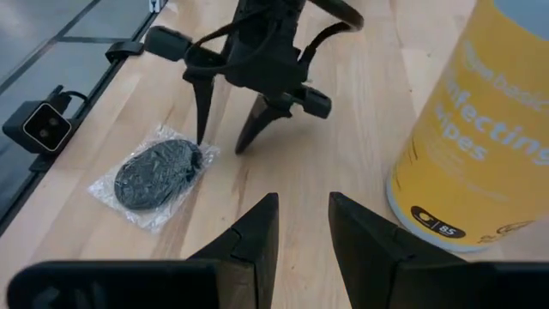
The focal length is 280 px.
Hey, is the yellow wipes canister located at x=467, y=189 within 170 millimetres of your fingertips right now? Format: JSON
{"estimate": true}

